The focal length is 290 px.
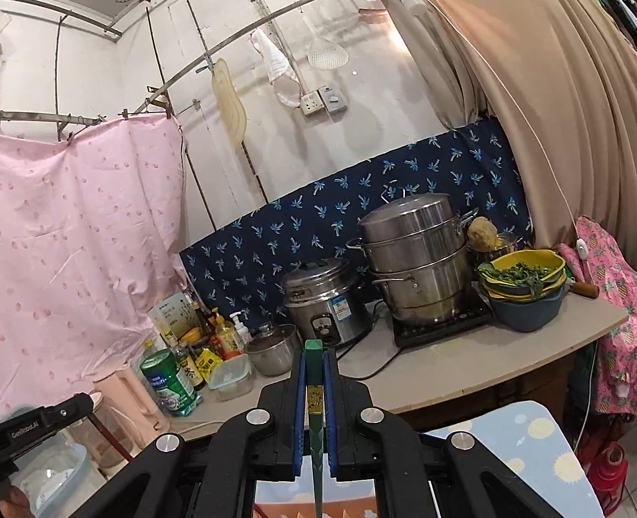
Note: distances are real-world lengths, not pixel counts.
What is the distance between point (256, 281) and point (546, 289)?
1.05m

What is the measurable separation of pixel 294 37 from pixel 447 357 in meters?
1.37

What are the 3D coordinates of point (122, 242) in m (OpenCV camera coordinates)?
(-0.745, -0.082, 0.933)

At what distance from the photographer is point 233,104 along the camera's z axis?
893mm

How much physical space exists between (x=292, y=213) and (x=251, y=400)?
0.68 metres

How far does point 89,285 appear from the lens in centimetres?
73.7

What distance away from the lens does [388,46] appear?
0.99 metres

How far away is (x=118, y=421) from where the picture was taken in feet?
1.75

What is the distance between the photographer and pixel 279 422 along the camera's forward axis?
73 mm

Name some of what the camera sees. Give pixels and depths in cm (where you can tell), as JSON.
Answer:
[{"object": "bench", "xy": [526, 442], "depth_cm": 32.0}, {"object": "green chopstick", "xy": [316, 442]}]

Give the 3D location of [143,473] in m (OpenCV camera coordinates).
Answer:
(-0.039, 0.046, 0.043)

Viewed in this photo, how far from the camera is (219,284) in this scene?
1256 mm

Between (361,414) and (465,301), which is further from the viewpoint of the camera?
(465,301)

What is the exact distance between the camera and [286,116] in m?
1.13

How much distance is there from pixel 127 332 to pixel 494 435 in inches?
43.10

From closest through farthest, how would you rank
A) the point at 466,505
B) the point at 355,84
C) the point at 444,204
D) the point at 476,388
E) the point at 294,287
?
1. the point at 466,505
2. the point at 476,388
3. the point at 444,204
4. the point at 294,287
5. the point at 355,84

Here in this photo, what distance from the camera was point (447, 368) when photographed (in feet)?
1.94

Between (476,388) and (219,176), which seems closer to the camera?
(476,388)
